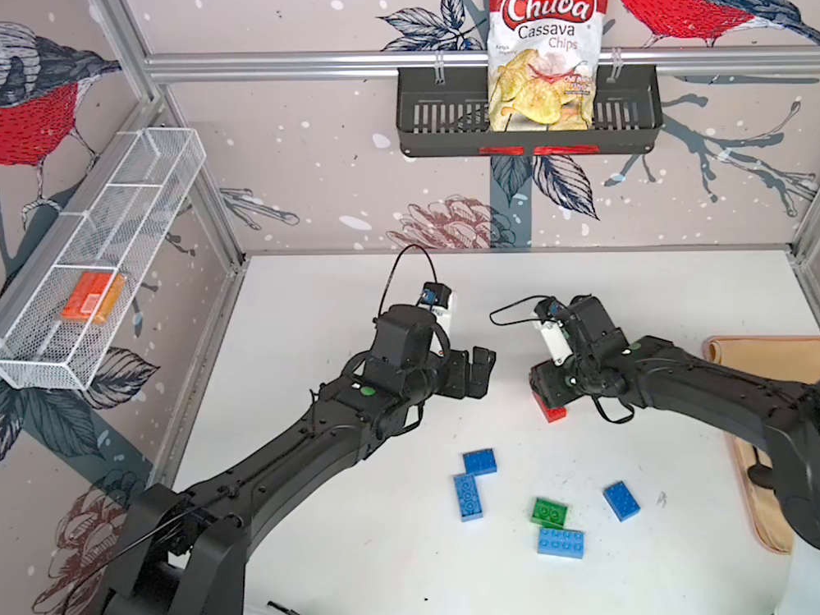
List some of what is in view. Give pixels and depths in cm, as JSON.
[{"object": "black wire basket", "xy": [436, 111], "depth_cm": 96.3}, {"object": "green lego brick", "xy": [550, 514], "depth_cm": 87.5}, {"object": "orange red block", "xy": [92, 298], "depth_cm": 72.4}, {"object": "Chuba cassava chips bag", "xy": [545, 11], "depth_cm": 86.6}, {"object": "blue square lego brick", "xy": [616, 496], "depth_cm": 88.5}, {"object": "small blue lego brick", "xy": [481, 462], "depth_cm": 91.5}]
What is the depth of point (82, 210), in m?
0.782
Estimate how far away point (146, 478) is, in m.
0.972
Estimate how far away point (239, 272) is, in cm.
125.3
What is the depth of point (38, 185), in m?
0.764
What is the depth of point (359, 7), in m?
0.913
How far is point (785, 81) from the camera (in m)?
1.019
